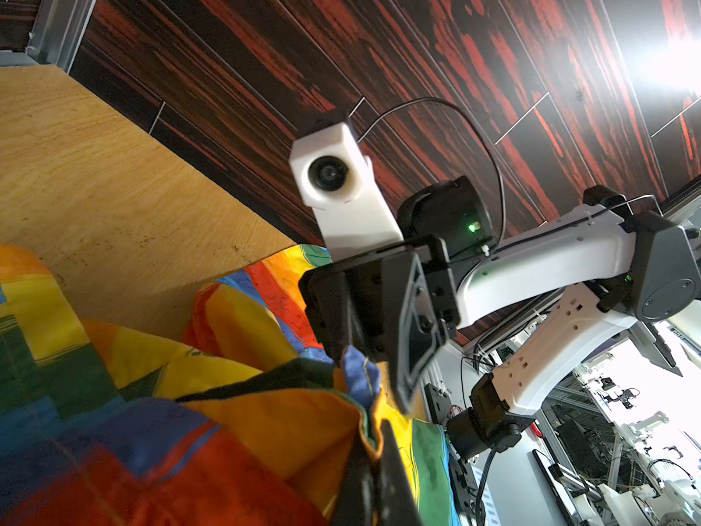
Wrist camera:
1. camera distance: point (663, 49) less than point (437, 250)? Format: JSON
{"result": false}
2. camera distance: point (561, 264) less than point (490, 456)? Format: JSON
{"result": true}
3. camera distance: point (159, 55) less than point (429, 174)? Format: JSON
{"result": true}
